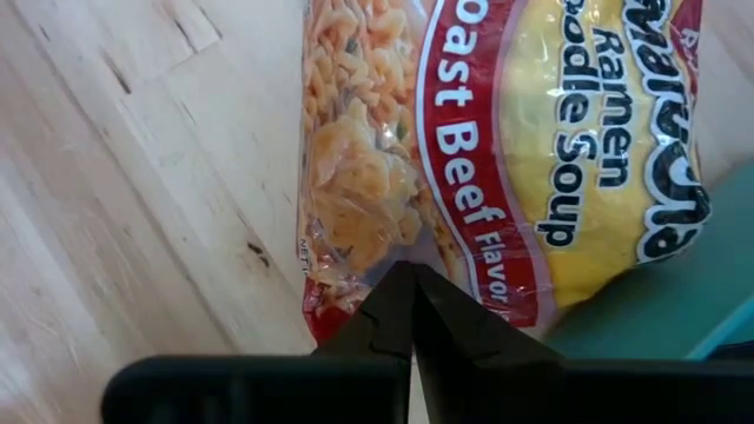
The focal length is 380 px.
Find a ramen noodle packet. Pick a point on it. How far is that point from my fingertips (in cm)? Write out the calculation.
Where the fingertips would meet: at (414, 279), depth ≈ 10.9 cm
Ramen noodle packet: at (501, 160), depth ≈ 8.6 cm
Ahead = object depth - fingertip depth = 8.6 - 10.9 = -2.3 cm
Right of the fingertips ≈ 1.7 cm
Down from the fingertips ≈ -3.0 cm
Straight-line distance = √(ahead² + right² + down²) = √((-2.3)² + 1.7² + (-3.0)²) = 4.1 cm
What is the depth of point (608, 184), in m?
0.085
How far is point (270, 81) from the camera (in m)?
0.133
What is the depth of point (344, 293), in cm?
10.3
